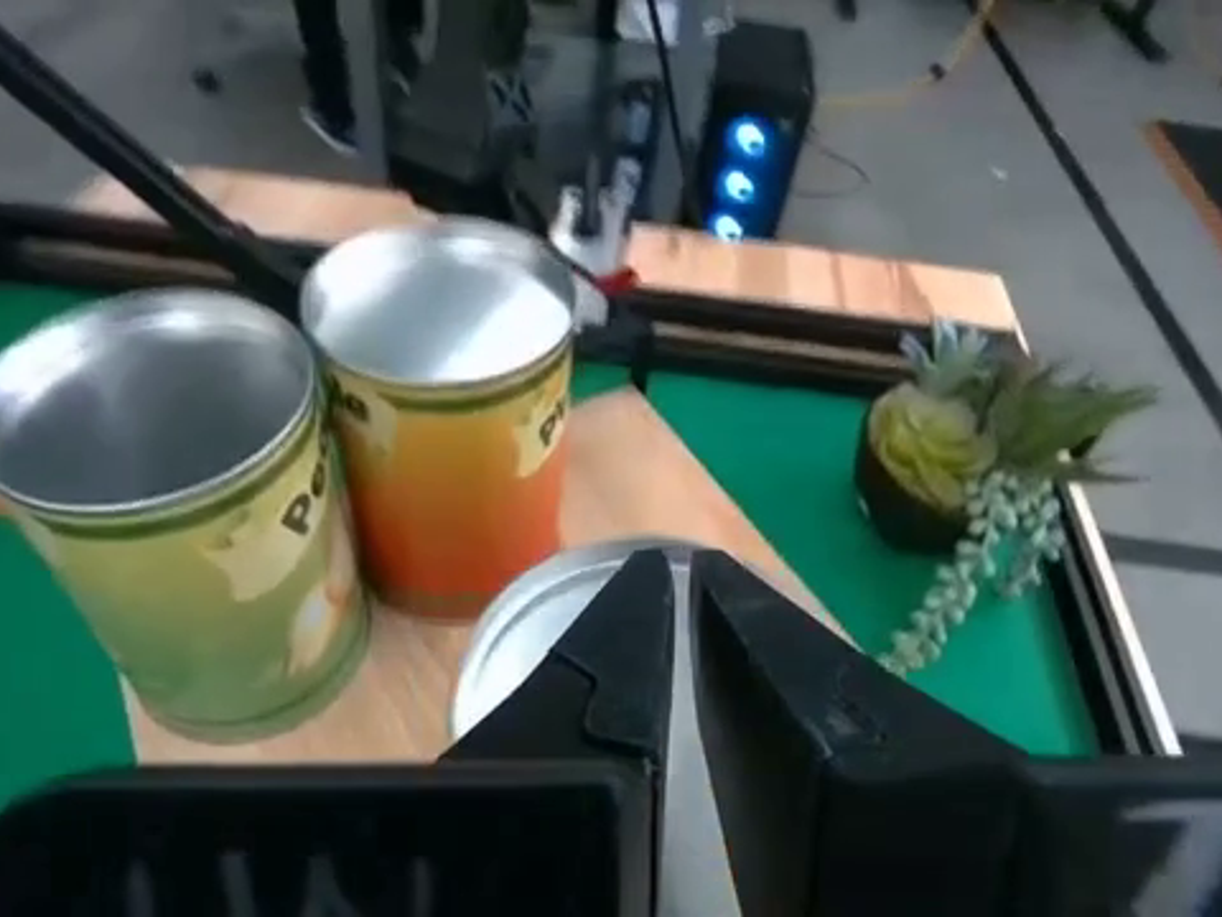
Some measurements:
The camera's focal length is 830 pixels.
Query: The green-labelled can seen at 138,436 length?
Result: Around 0.115 m.
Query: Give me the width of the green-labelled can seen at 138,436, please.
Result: Around 0.069 m.
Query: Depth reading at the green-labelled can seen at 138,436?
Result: Around 0.167 m.
